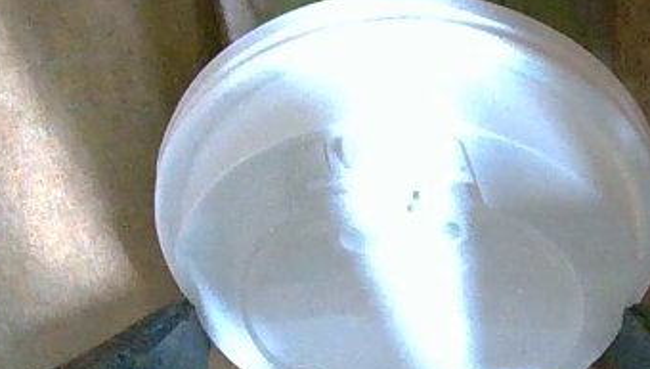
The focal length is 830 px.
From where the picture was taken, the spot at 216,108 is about 132 millimetres away.
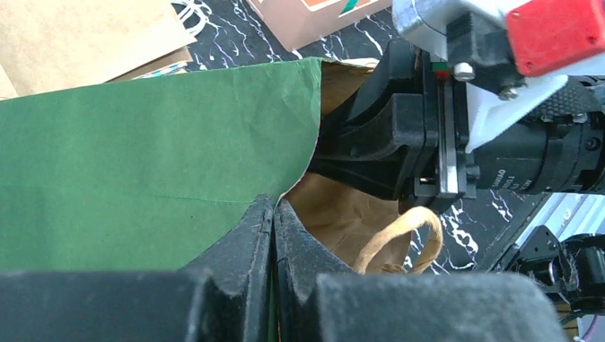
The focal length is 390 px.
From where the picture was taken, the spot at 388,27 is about 669 millimetres away.
